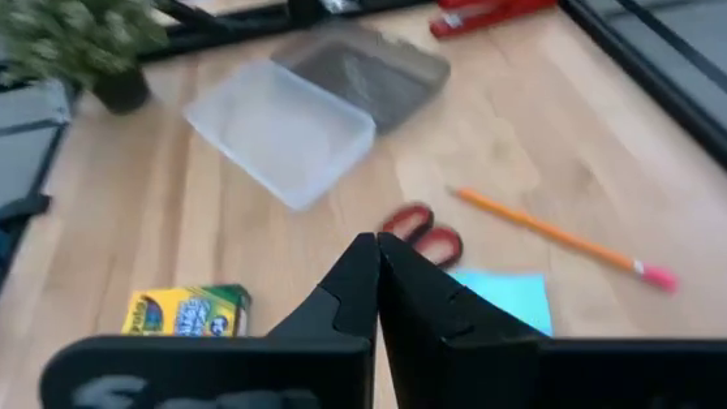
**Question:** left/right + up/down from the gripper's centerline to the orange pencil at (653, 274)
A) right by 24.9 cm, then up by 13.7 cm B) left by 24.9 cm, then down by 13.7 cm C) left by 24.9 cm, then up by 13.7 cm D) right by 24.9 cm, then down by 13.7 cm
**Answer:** D

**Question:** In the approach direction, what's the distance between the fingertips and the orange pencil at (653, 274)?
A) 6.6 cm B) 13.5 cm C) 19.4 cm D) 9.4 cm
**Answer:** C

